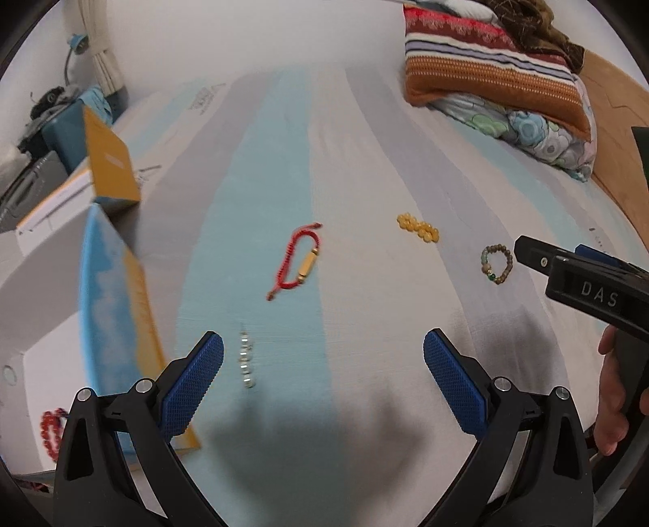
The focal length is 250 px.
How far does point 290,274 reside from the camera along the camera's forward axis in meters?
0.256

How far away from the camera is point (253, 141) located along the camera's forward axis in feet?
1.524

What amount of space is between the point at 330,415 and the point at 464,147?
2.061 feet

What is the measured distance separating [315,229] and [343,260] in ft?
0.186

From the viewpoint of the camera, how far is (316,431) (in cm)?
17.3

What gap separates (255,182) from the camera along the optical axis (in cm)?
36.6

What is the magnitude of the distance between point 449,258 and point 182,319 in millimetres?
310

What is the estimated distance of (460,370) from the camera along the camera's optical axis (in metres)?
0.074

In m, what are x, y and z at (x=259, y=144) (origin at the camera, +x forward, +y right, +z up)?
(0.453, -0.128, 0.248)

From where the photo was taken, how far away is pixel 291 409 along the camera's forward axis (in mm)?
184

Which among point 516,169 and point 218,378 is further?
point 516,169

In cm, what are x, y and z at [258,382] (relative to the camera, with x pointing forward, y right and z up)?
(19.6, -5.6, -10.2)

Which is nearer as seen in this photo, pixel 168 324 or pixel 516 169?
pixel 168 324

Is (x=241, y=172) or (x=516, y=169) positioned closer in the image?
(x=241, y=172)

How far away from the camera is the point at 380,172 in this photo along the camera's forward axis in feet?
1.266

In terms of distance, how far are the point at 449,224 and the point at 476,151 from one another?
0.362 metres

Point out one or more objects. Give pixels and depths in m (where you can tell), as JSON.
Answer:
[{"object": "short silver chain", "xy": [246, 361]}, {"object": "red bead bracelet", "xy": [50, 430]}, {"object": "red cord bracelet", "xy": [298, 261]}, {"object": "white box", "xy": [49, 344]}, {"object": "striped bed sheet", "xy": [365, 142], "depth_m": 0.462}, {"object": "striped pillow", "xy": [487, 69]}]

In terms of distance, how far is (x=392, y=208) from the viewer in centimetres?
32.7
